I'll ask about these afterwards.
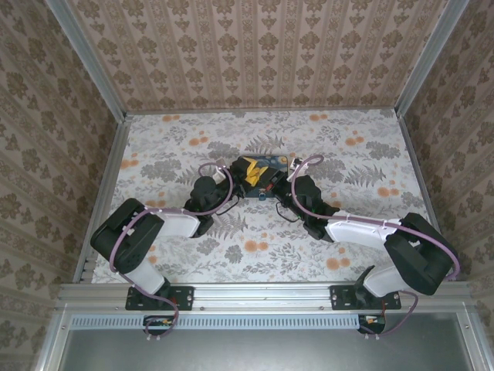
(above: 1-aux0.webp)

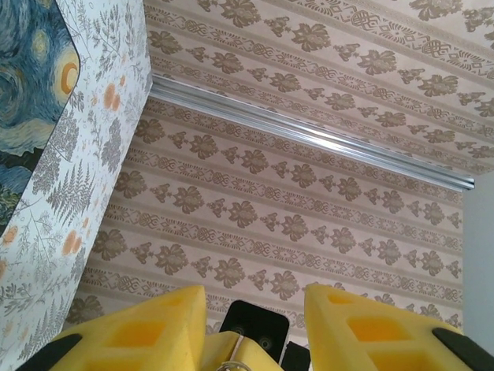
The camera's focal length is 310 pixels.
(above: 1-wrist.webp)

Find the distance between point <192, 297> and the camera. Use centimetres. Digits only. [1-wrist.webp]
8.1
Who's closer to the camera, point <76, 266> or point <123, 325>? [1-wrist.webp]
point <123, 325>
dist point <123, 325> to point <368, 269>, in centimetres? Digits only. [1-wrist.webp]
81.5
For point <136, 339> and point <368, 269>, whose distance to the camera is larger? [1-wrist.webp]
point <368, 269>
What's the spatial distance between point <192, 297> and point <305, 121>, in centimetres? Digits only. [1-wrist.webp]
77.8
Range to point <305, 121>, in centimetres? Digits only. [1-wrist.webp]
81.4
